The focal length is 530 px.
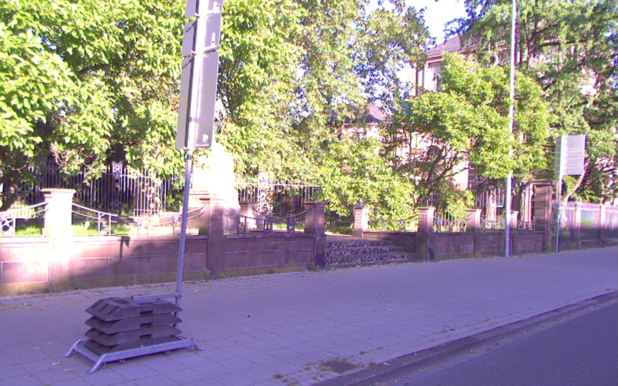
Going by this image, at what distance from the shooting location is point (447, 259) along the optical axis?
15.9 m

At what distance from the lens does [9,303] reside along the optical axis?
6211mm

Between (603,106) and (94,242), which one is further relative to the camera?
(603,106)

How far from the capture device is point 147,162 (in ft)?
25.5

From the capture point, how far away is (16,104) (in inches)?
222

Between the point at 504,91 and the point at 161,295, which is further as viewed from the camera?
the point at 504,91

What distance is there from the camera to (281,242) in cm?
1105

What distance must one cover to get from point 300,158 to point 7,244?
97.5ft

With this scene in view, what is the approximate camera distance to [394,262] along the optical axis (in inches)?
553

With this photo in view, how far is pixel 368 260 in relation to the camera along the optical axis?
44.9 ft

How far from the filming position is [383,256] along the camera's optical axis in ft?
47.4

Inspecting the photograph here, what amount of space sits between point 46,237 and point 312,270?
18.6ft

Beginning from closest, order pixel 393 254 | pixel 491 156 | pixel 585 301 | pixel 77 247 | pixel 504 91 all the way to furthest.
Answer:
pixel 77 247 → pixel 585 301 → pixel 393 254 → pixel 491 156 → pixel 504 91

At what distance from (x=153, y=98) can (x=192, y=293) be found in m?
2.95

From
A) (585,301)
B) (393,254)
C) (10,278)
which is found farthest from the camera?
(393,254)

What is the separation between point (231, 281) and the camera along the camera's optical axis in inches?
363

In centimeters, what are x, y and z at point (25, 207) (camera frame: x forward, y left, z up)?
(715, 407, -19)

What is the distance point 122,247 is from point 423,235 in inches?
380

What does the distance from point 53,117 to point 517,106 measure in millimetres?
18085

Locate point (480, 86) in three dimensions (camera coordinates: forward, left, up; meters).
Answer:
(19.40, -5.77, 3.49)

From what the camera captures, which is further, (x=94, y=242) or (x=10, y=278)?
(x=94, y=242)

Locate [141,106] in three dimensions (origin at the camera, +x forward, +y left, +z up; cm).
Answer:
(835, 271, 135)

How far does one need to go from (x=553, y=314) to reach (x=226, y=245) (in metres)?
5.38
